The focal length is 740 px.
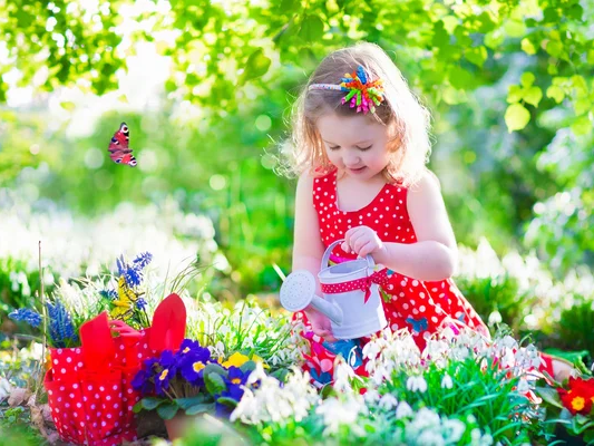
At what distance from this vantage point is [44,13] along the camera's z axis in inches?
123

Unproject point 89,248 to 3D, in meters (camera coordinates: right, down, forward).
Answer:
(-1.30, 0.16, 4.64)

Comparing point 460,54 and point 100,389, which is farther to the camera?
point 460,54

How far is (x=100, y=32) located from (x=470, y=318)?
196 centimetres

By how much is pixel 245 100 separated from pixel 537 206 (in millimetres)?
3543

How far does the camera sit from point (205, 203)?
7792mm

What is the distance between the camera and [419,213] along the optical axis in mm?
2646

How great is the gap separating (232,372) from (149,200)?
1212 centimetres

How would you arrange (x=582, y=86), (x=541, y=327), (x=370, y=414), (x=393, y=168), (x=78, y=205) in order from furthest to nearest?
(x=78, y=205), (x=541, y=327), (x=582, y=86), (x=393, y=168), (x=370, y=414)

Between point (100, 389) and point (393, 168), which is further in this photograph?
point (393, 168)

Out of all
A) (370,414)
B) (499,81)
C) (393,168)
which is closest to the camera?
(370,414)

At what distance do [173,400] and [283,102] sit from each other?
193 inches

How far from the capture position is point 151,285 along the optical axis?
262cm

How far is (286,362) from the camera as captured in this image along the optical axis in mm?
2543

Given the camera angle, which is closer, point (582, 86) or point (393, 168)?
point (393, 168)

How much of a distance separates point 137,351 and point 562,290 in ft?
8.88

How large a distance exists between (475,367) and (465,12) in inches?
72.6

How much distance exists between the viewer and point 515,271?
167 inches

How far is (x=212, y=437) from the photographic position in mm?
1759

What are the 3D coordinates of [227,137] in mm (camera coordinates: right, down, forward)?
(-829, -1023, 8865)

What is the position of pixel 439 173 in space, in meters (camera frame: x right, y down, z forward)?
(2.27, -0.79, 11.71)

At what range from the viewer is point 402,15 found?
3.36 m

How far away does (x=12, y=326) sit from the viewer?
157 inches
